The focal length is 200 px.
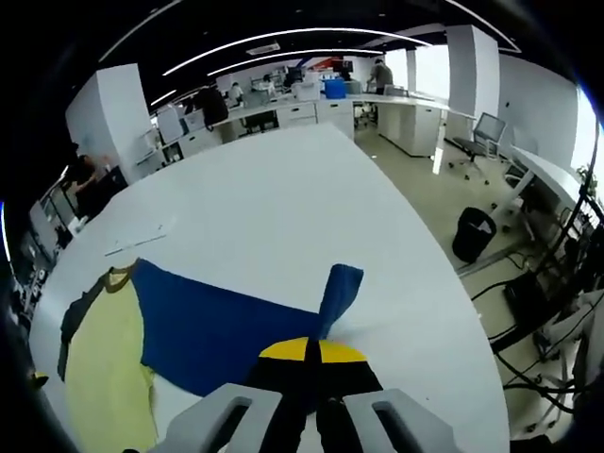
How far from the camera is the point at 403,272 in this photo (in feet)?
0.70

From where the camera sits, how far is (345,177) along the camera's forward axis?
38.3cm

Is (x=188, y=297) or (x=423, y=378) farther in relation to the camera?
(x=188, y=297)

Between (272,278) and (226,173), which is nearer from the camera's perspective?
(272,278)

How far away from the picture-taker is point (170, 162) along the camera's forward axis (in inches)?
87.38

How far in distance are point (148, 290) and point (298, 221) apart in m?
0.27

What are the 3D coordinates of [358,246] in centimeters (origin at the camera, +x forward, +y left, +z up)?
(25.2, -6.2, -0.2)

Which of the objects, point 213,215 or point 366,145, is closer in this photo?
point 213,215

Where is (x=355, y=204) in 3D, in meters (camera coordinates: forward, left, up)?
(0.316, -0.074, 0.068)

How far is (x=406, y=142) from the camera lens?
86.72 inches

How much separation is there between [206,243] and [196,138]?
2.14 m

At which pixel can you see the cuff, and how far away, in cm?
[337,295], 13.1 cm

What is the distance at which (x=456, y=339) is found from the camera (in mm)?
147

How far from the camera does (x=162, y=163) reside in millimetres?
2115

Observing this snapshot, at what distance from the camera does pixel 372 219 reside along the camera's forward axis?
286mm

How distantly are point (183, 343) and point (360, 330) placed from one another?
0.648 feet

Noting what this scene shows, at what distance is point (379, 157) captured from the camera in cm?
224.6

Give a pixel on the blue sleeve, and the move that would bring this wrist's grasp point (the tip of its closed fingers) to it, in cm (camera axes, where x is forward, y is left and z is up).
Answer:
[211,327], offset (6.6, 12.2, -3.7)

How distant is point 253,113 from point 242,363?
2.27m
